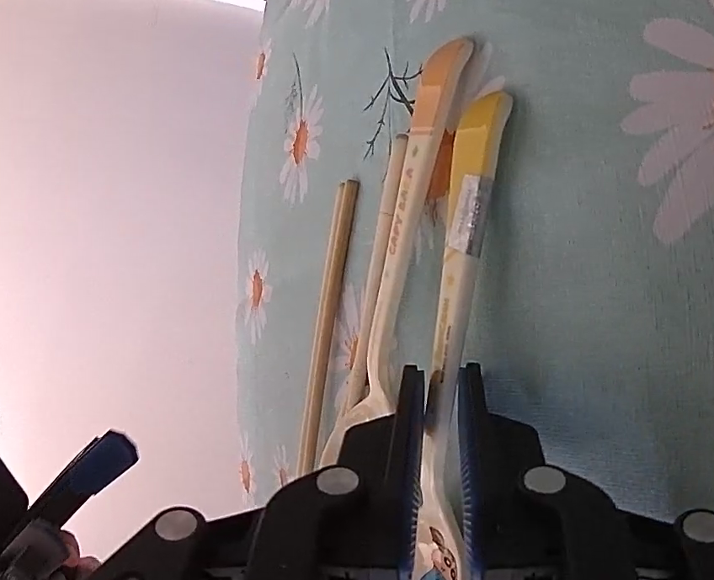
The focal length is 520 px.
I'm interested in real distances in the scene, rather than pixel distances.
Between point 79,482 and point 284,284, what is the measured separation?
0.505 ft

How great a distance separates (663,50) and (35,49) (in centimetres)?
165.3

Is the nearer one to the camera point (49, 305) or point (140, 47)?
point (49, 305)

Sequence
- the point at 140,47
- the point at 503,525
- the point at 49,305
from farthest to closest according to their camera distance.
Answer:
1. the point at 140,47
2. the point at 49,305
3. the point at 503,525

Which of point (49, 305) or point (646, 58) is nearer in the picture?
point (646, 58)

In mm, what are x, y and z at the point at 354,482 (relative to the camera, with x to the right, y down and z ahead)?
(-1, 32, 81)

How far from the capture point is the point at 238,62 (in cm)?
149.5

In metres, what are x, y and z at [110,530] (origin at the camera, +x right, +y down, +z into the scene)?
(-0.703, 0.665, 1.207)

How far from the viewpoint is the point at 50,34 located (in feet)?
3.976

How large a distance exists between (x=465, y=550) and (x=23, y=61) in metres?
1.638

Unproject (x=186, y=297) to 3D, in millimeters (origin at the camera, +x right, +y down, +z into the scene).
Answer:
(-476, 25, 1386)

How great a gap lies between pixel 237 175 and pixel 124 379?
665 mm

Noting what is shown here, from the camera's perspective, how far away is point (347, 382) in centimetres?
19.6

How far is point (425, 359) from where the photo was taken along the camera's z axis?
0.489 ft

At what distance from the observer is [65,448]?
46.76 inches

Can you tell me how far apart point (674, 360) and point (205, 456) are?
1.447 metres

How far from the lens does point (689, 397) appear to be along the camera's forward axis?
2.90 inches

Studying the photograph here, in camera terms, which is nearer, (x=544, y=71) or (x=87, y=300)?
(x=544, y=71)

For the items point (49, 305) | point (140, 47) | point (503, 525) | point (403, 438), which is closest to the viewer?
point (503, 525)

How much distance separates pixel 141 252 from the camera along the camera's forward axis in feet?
4.375

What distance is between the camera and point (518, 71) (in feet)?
0.383

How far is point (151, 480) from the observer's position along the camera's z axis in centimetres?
128.4

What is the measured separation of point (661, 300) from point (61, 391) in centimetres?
142.8
